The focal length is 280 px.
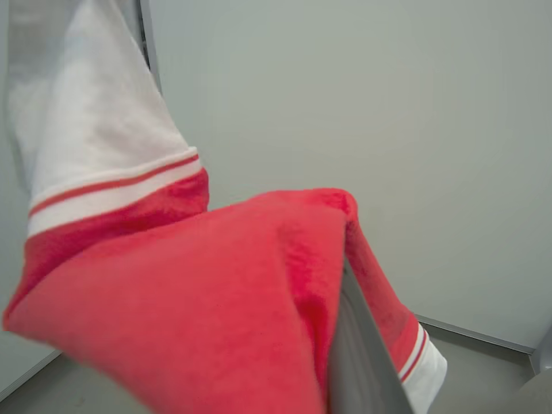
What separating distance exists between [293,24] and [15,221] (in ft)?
1.863

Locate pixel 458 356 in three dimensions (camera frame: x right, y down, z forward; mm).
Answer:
(431, 354, 619)

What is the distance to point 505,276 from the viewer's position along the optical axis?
0.509 m

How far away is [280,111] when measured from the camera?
1.907ft

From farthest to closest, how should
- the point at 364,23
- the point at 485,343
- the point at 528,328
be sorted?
the point at 485,343 → the point at 528,328 → the point at 364,23

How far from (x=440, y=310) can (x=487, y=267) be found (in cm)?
15.3

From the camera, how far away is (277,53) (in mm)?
531

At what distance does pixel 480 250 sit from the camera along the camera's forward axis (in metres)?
0.513

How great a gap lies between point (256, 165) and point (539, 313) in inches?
26.56

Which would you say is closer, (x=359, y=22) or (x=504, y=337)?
(x=359, y=22)

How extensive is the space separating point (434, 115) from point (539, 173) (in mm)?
197

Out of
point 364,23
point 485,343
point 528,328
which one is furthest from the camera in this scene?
point 485,343

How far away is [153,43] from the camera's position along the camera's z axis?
2.095 feet

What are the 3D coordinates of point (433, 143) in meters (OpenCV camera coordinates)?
(0.281, -0.113, 0.477)

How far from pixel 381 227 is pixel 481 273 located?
219 mm

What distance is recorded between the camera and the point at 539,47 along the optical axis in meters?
0.357

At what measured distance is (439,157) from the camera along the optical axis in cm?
48.2

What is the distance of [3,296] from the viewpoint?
1.581ft

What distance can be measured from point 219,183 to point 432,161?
49.4cm

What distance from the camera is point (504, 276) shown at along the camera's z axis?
0.510m

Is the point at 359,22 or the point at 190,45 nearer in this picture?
the point at 359,22

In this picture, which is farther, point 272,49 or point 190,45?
point 190,45

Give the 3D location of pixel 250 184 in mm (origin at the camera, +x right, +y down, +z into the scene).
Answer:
(-60, -53, 697)
